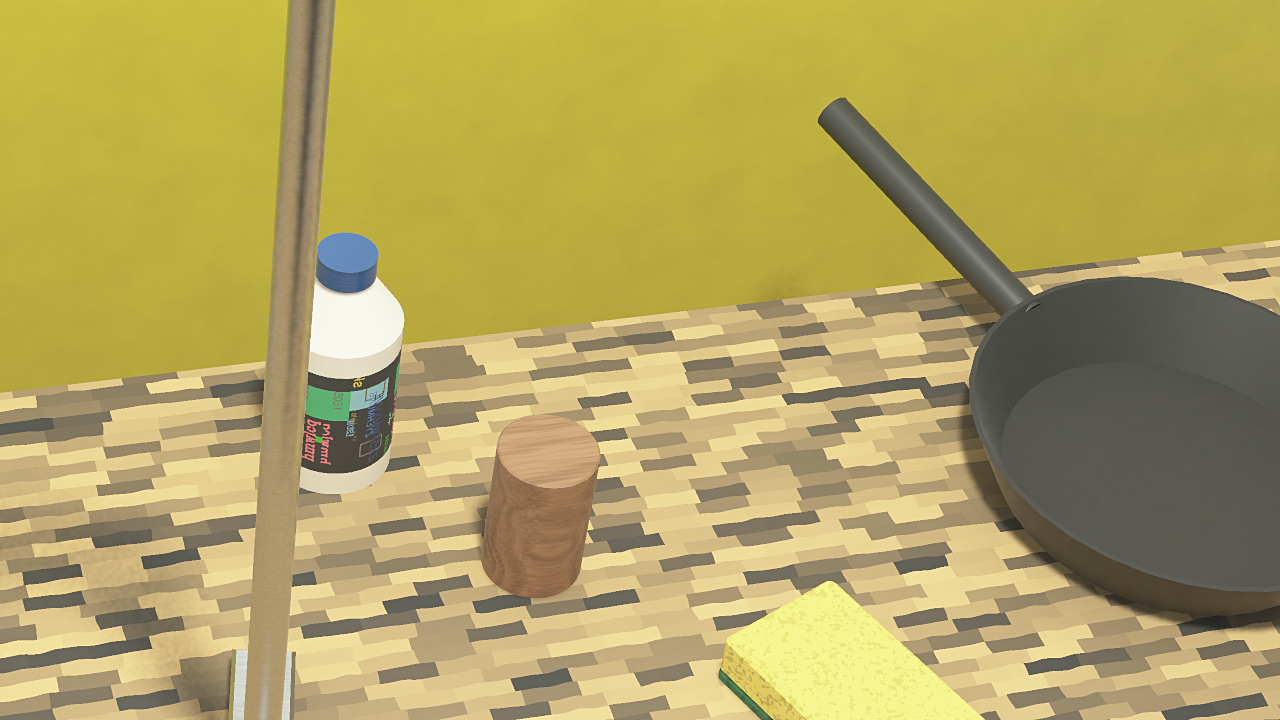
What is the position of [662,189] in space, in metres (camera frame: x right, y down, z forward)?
(0.015, -0.114, 1.797)

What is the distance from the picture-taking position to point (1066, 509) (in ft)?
4.714

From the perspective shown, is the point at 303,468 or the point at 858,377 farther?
the point at 858,377

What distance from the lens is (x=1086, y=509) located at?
4.721 ft

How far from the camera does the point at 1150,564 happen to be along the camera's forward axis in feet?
4.642

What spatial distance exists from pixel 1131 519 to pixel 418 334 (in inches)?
22.40

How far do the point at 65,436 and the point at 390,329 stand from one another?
0.188 meters

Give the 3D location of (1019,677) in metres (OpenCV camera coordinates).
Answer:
(0.190, 0.159, 1.349)

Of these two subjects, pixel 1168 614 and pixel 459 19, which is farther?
pixel 459 19

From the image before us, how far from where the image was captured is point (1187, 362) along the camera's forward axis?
1533 mm

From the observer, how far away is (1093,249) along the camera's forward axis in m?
1.979

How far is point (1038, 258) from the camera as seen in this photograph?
1.966 metres

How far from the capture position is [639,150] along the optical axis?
1.766m

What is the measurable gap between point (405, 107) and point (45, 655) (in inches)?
20.49

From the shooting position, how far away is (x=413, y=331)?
1814 mm

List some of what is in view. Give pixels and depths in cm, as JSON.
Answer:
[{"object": "pan", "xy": [1117, 413], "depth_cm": 149.9}, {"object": "bottle", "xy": [350, 369], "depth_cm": 131.8}]

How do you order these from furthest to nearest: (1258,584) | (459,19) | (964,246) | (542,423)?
(459,19), (964,246), (1258,584), (542,423)

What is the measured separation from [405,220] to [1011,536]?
50.8 cm
